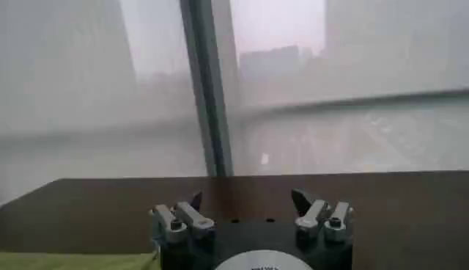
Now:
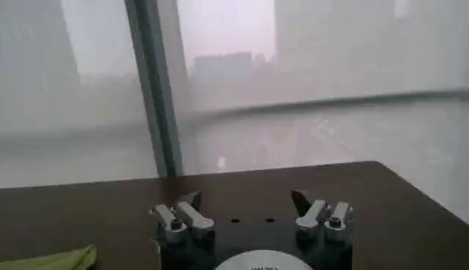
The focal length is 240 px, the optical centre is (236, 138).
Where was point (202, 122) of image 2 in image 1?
[254, 120]
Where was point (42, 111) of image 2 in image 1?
[103, 108]
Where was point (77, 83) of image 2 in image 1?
[133, 80]
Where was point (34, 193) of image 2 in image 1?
[96, 185]
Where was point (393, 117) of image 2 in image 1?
out of view
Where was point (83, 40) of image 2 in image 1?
[139, 38]
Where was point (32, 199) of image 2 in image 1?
[94, 191]
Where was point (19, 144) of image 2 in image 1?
[84, 139]
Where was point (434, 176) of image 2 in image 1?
out of view
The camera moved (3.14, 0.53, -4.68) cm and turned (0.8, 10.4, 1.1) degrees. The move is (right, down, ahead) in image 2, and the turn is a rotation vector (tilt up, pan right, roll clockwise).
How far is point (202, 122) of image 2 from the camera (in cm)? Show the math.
Same point in image 1: (254, 120)
Lens distortion: small
Without the rotation = (254, 120) rotated by (-0.8, -10.4, -1.1) degrees = (210, 123)
Shift in x = 210 - 202 = 8 px, too small to triangulate
Estimated depth: about 82.2 cm
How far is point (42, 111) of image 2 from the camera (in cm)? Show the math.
Same point in image 1: (103, 108)
Lens distortion: small
Without the rotation = (103, 108) rotated by (-0.8, -10.4, -1.1) degrees = (39, 111)
Shift in x = 39 - 42 = -3 px, too small to triangulate
Estimated depth: about 80.8 cm
